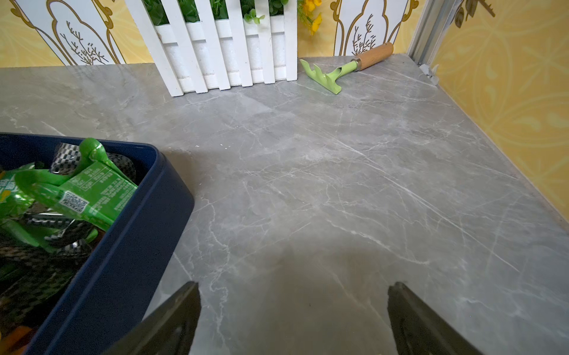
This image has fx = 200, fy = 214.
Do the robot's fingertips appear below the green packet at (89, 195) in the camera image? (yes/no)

Yes

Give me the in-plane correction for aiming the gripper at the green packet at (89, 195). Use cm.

Left 13.9 centimetres and up 1.6 centimetres

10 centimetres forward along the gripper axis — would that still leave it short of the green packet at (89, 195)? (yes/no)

No

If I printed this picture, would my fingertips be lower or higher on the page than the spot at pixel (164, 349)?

Higher

